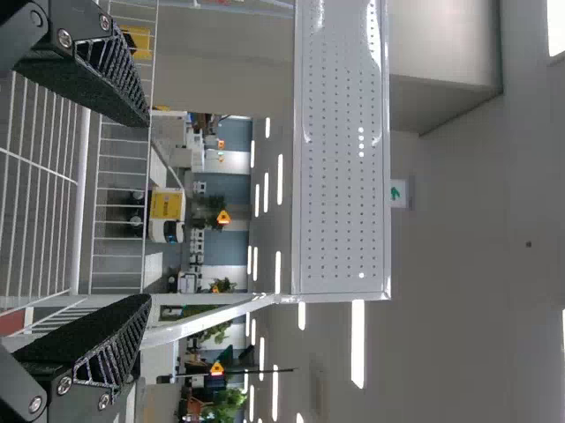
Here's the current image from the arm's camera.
Can you tell how far the spot at pixel (444,29) is from the camera in meters? Round it. Return JSON.
=> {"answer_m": 1.9}
If I'm looking through this camera, how far away is the perforated white panel located at (342,159) in meters? Round it. Return JSON.
=> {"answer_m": 0.6}
How far off is the spot at pixel (239,107) from the perforated white panel located at (342,159) in meters? Round it. Return JSON.
=> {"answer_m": 1.7}
What's the depth to the spot at pixel (239,107) in meters? Round it. Return JSON.
=> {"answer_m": 2.2}
Compute the norm of the vector from the spot at pixel (216,94) to the spot at pixel (403,33). Report lengths in meters. Round it. Return JSON.
=> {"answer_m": 1.1}
Quick check: how far is the spot at pixel (444,29) from the spot at pixel (535,50) in meters? Round it. Return JSON.
=> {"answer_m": 0.5}
Along the viewing direction, how far away is the spot at pixel (216,94) in meters? Round it. Return JSON.
=> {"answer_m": 2.1}
